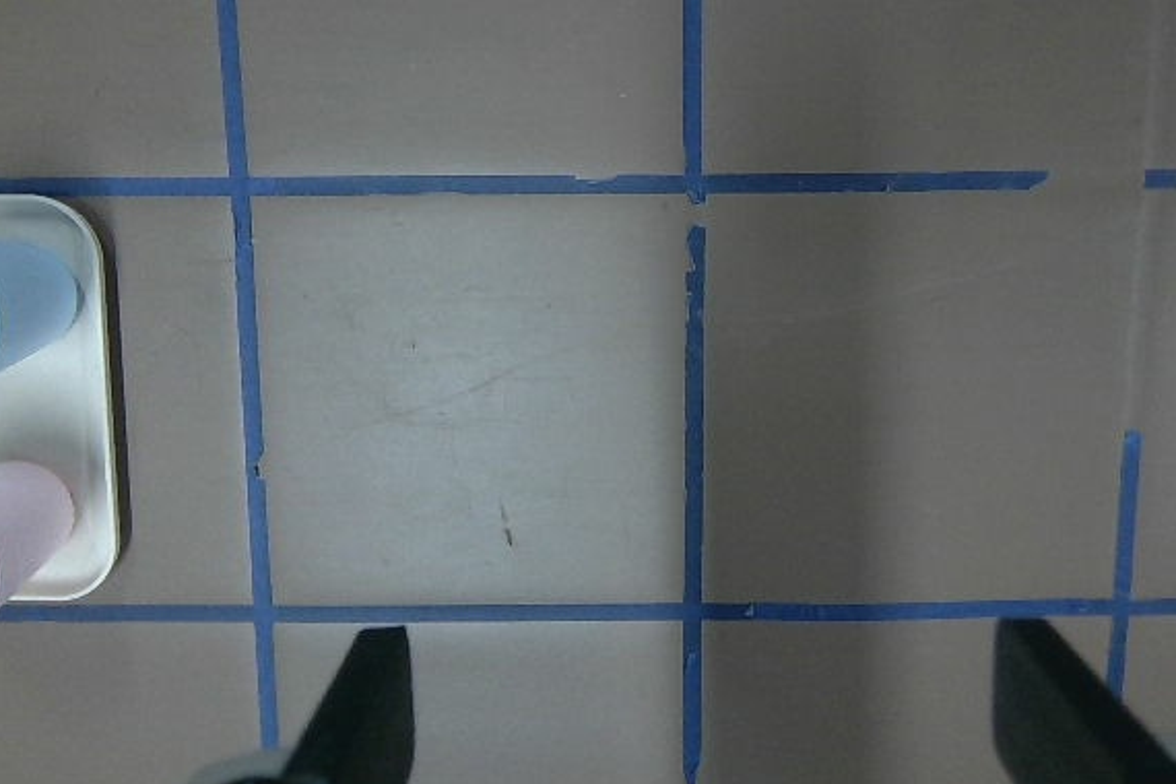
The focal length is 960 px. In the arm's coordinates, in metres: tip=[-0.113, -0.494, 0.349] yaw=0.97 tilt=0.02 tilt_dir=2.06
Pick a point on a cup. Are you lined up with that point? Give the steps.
Cup: at (13, 506)
Spot straight below the gripper: (645, 340)
Error right in the image ≈ -0.316 m
Error up in the image ≈ -0.070 m
Image right, in the arm's axes = (cos(yaw), sin(yaw)) = (cos(0.97), sin(0.97)) = (0.565, 0.825)
Image up, in the arm's axes = (-sin(yaw), cos(yaw)) = (-0.825, 0.565)
Move = error right × image right + error up × image up = -0.316 × (0.565, 0.825) + (-0.070) × (-0.825, 0.565) = (-0.121, -0.300) m
Goal = tip + move = (-0.113, -0.494) + (-0.121, -0.300) = (-0.234, -0.794) m
Length of the move = √((-0.121)² + (-0.300)²) = 0.323 m
Lined up (within 0.02 m)? 0.323 ≥ 0.02, so no
